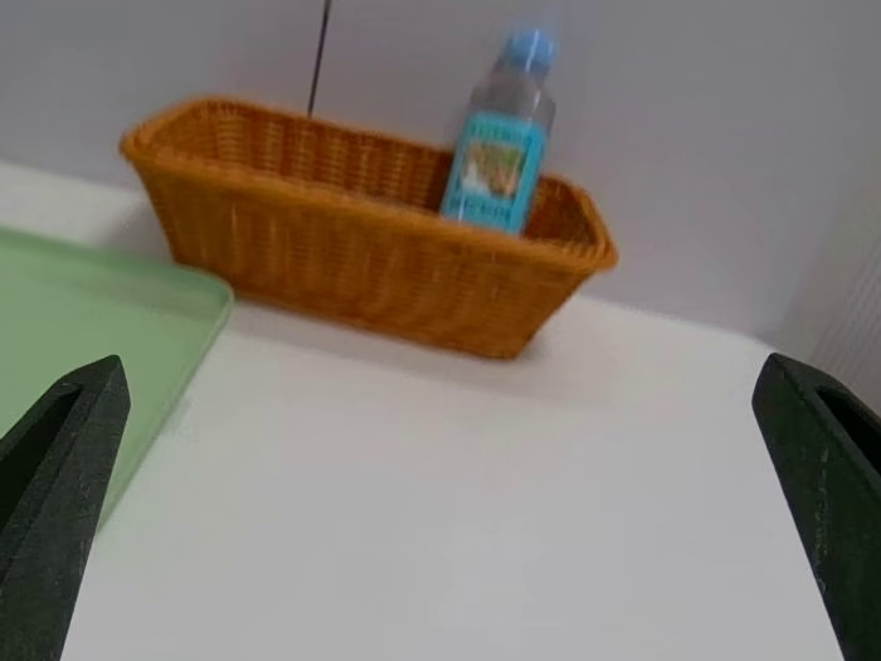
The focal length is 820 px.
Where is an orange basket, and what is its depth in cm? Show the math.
Position in the image: (296, 199)
Edges: (137, 172), (580, 283)
Size in pixels = √((580 − 137)² + (283 − 172)²) = 457 px
Actual size ≈ 25.3 cm
Depth = focal length × actual size / size in pixels = 820 × 25.3 / 457 = 45.4 cm
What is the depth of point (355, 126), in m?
0.595
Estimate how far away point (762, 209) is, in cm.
61.2
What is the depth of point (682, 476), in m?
0.438
